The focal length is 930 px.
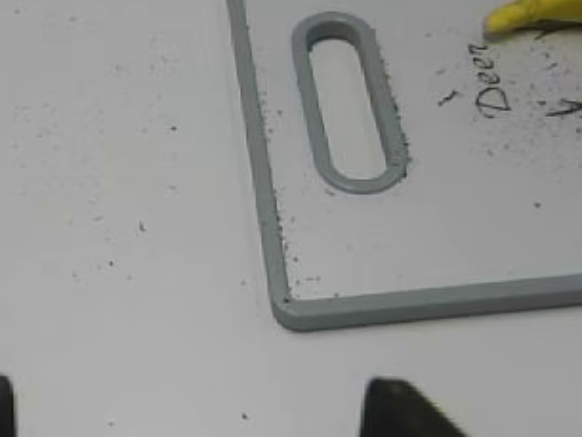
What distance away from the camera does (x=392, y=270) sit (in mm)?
384

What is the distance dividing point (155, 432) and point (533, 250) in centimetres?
16.6

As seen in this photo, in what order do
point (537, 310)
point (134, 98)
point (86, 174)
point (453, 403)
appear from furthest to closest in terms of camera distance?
point (134, 98) → point (86, 174) → point (537, 310) → point (453, 403)

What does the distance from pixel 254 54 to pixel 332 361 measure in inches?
6.54

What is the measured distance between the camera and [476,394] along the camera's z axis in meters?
0.360

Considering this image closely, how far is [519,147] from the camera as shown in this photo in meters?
0.420

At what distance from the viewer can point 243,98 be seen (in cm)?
44.3

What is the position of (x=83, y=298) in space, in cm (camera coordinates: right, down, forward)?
(-8.6, 3.3, 38.2)

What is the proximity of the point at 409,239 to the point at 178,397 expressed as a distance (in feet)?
0.376

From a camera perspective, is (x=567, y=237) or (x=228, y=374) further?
(x=567, y=237)

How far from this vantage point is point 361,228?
396 millimetres

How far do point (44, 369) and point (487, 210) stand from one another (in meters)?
0.192

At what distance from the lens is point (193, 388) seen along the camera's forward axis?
359 millimetres

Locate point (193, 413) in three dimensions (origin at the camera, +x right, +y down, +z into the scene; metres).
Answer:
(-0.037, 0.074, 0.354)

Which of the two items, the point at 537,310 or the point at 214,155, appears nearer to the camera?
the point at 537,310

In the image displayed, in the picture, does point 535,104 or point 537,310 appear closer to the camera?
point 537,310

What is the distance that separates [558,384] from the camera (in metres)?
0.363

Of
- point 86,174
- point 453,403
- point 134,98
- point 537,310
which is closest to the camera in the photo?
point 453,403

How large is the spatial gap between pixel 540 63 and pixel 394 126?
0.253 ft

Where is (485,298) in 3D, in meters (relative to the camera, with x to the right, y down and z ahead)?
(0.074, 0.031, 0.376)

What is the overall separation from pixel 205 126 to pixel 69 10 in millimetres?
112

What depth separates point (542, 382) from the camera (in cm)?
36.4

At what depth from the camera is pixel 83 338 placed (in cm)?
37.1
